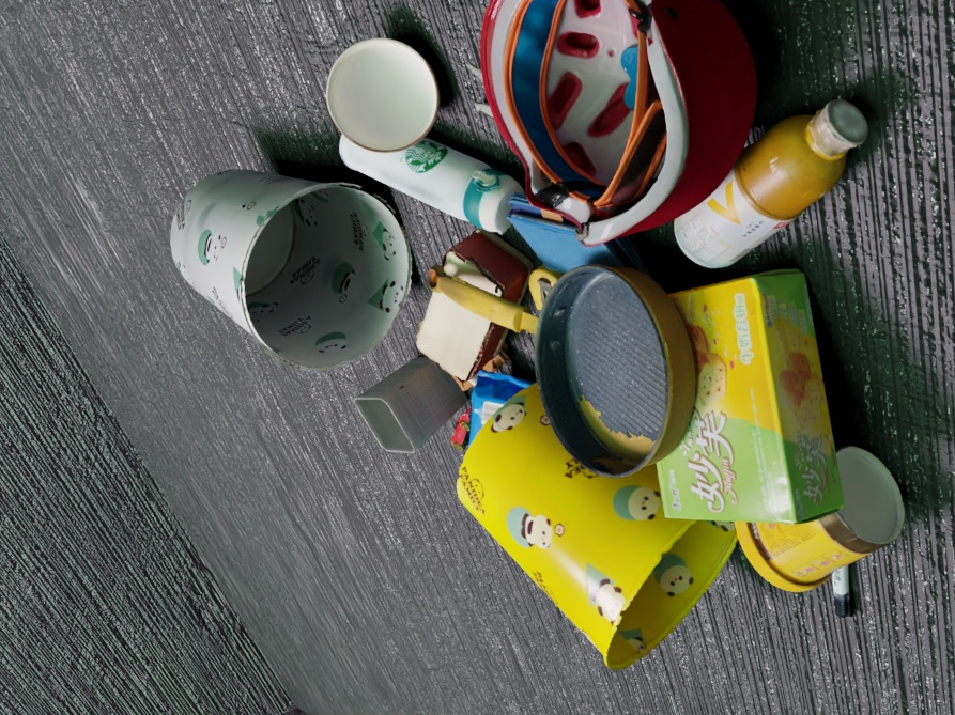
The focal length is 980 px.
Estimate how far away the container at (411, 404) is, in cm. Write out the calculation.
Opposite edges: (373, 434), (455, 380)
True size across the line of sight ≈ 13.4 cm
Size in pixels = √((455 − 373)² + (434 − 380)²) = 98 px
Depth = focal length × true size ÷ size in pixels = 980 × 13.4 ÷ 98 = 134.0 cm
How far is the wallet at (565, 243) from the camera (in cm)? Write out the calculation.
Opposite edges: (509, 211), (644, 269)
True size across the line of sight ≈ 14.4 cm
Size in pixels = √((644 − 509)² + (269 − 211)²) = 147 px
Depth = focal length × true size ÷ size in pixels = 980 × 14.4 ÷ 147 = 96.0 cm
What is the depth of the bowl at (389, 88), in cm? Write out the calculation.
Opposite edges: (325, 94), (439, 94)
True size across the line of sight ≈ 11.8 cm
Size in pixels = 439 − 325 = 114 px
Depth = focal length × true size ÷ size in pixels = 980 × 11.8 ÷ 114 = 101.4 cm
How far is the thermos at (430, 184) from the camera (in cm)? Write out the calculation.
Opposite edges: (339, 137), (509, 212)
True size across the line of sight ≈ 19.9 cm
Size in pixels = √((509 − 339)² + (212 − 137)²) = 186 px
Depth = focal length × true size ÷ size in pixels = 980 × 19.9 ÷ 186 = 104.8 cm
